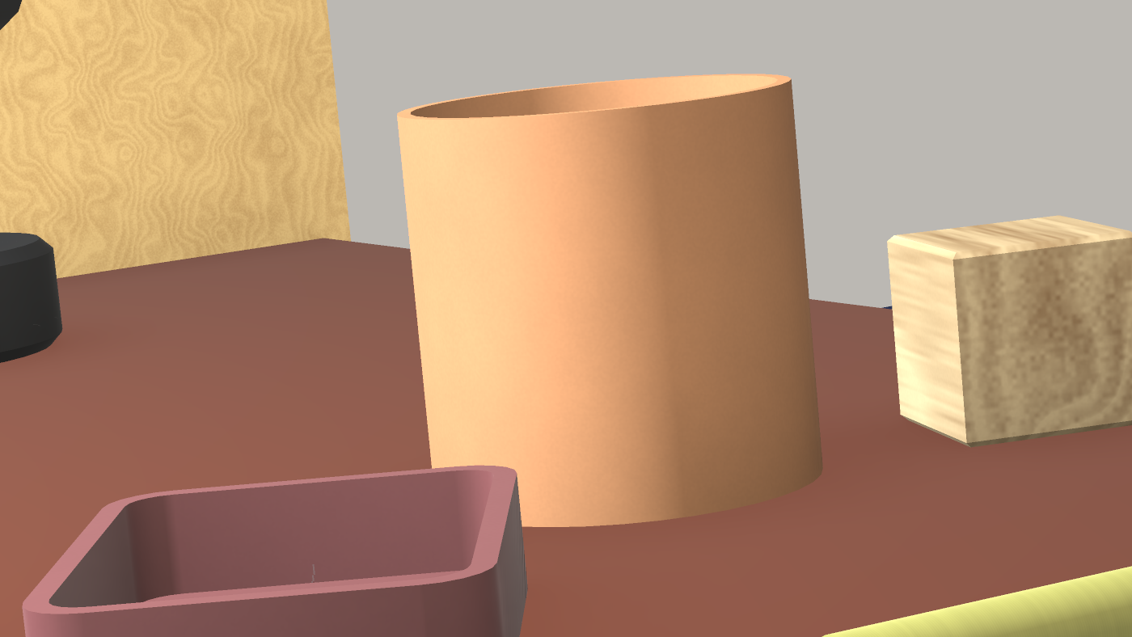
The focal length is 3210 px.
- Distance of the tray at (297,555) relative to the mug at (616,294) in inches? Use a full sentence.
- Measured in 3D, the distance from the mug at (616,294) to the tray at (297,555) is 3.6 inches.
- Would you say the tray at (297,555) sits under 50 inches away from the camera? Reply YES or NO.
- YES
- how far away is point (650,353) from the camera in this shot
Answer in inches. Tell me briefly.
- The camera's distance to point (650,353) comes out to 26.8 inches.
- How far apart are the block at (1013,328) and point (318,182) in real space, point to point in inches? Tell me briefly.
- The block at (1013,328) and point (318,182) are 23.6 inches apart.
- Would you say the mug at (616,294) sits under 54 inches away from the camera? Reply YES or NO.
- YES
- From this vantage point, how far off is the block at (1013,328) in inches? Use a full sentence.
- The block at (1013,328) appears at a camera distance of 28.9 inches.
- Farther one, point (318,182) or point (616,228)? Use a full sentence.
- When point (318,182) and point (616,228) are compared by camera distance, the farther is point (318,182).
